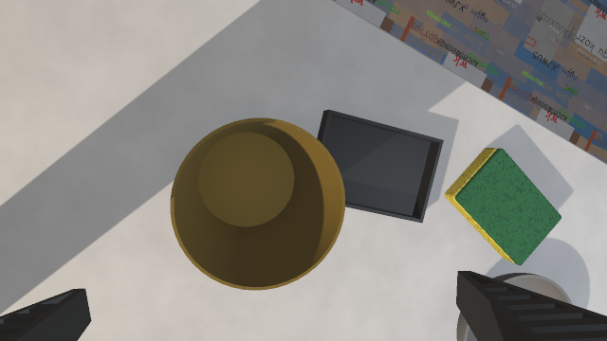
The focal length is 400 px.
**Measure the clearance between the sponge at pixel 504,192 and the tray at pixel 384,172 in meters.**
0.028 m

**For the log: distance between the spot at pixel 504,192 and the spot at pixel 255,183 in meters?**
0.253 m

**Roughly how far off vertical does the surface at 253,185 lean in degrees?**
90 deg

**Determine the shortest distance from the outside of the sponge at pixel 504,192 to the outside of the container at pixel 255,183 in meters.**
0.159 m

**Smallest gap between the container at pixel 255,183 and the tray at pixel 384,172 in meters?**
0.009 m

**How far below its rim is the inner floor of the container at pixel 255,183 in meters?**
0.132 m

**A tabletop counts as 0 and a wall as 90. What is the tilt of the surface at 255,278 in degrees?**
90 deg

